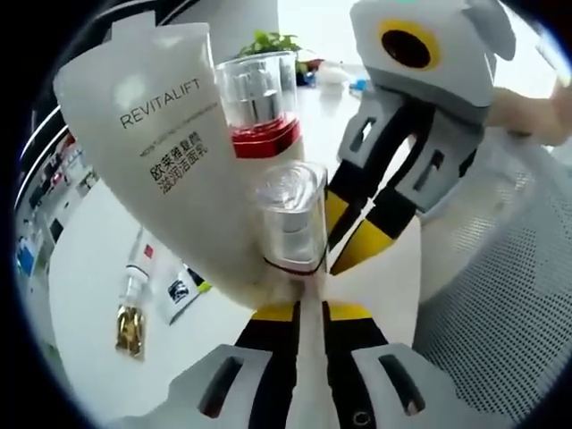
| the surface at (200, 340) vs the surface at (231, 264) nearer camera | The surface at (231, 264). |
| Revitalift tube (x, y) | (170, 153) |
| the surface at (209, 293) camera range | 15.7 cm. |
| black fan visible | N. |
